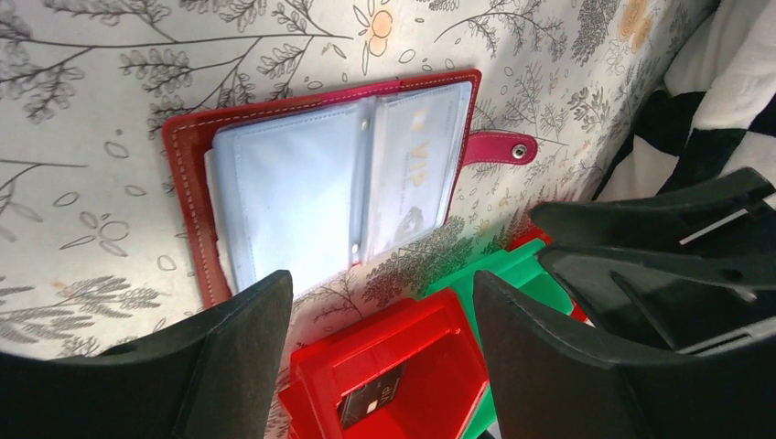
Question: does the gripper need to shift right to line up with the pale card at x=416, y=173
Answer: yep

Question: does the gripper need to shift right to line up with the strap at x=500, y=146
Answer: yep

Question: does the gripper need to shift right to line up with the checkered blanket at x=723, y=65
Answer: yep

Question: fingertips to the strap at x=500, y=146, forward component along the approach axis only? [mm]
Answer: Approximately 119 mm.

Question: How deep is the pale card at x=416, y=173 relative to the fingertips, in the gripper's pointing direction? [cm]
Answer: 7.5 cm.

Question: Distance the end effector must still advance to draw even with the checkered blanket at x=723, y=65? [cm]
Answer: About 24.6 cm along the axis.

